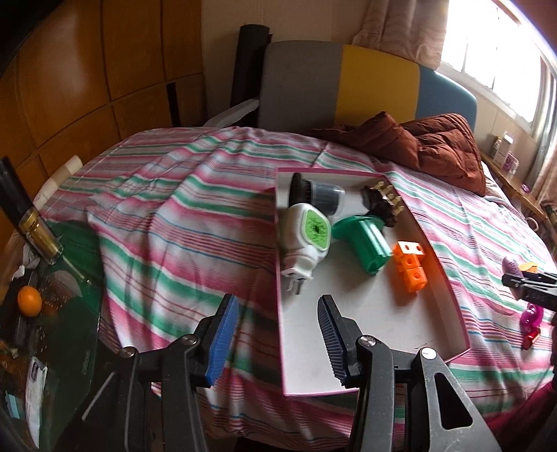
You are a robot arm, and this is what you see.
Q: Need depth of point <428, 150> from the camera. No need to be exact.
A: 39 centimeters
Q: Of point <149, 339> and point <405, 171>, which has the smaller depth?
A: point <149, 339>
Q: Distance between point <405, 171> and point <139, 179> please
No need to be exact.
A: 57 centimeters
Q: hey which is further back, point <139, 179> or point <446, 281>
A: point <139, 179>
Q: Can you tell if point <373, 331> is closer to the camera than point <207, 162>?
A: yep
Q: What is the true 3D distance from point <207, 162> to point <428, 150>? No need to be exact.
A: 51 centimeters
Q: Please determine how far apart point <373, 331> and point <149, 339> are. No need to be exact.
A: 21 centimeters
